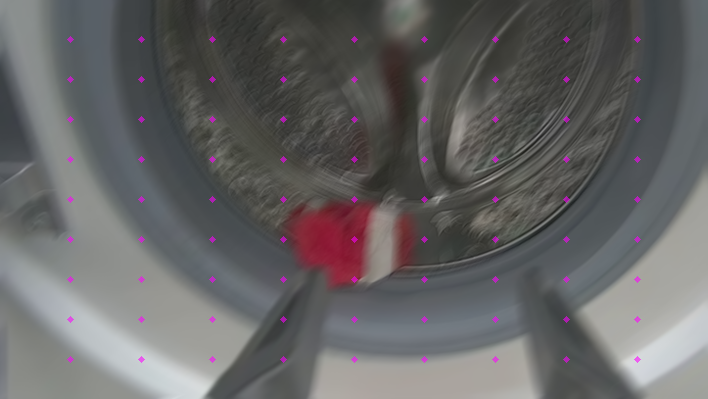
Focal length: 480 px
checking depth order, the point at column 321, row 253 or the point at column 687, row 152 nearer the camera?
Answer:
the point at column 687, row 152
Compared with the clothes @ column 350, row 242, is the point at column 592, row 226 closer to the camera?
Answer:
yep
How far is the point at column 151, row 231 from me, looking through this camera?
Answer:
approx. 0.283 meters
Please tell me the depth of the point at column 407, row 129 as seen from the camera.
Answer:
approx. 0.563 meters
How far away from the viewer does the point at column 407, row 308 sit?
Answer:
approx. 0.319 meters
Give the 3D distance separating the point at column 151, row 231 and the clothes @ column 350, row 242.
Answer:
approx. 0.132 meters
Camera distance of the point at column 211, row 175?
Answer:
approx. 0.327 meters
